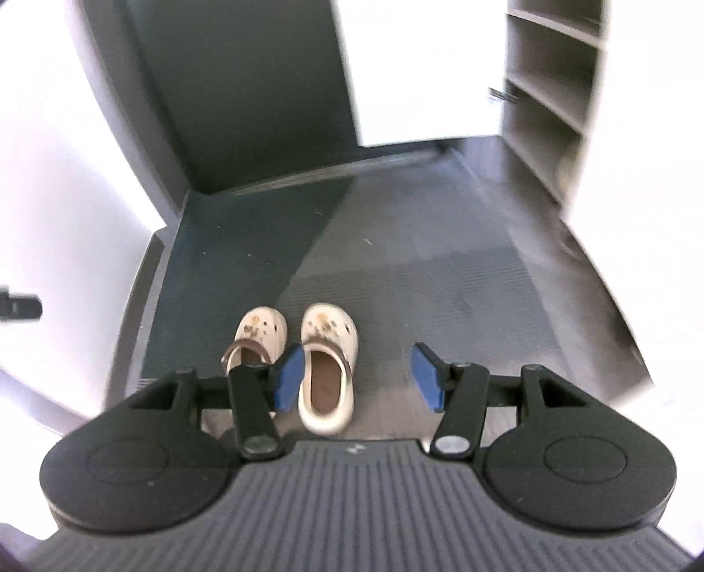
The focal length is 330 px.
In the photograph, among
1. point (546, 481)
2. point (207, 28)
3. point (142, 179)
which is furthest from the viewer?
point (142, 179)

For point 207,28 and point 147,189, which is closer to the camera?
point 207,28

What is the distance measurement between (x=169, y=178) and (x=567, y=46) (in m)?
1.22

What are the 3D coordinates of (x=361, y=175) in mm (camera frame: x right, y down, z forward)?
(6, -386, 1086)

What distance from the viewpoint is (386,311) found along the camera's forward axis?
0.74 meters

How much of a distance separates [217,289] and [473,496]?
3.070 feet

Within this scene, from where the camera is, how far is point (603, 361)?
0.56 metres

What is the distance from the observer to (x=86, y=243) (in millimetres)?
640

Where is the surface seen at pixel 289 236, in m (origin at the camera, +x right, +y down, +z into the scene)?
(-0.207, -0.151, 0.957)

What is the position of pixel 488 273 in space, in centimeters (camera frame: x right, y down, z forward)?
(31.4, -3.3, 75.6)

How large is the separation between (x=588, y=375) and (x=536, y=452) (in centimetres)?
69.1

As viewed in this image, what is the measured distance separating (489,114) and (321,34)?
0.47 m

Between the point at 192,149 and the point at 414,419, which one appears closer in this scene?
the point at 414,419

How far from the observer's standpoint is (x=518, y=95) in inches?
25.58

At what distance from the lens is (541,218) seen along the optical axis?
0.83m

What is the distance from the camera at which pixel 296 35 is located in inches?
25.24

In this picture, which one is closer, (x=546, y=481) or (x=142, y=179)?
(x=546, y=481)

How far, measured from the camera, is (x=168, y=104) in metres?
0.72

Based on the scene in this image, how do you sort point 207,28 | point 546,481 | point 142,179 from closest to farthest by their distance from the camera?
point 546,481, point 207,28, point 142,179

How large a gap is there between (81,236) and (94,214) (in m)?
0.09

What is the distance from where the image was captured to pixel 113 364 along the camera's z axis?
664 mm

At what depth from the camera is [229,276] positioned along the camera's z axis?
902mm

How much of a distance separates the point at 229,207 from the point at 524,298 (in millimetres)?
983
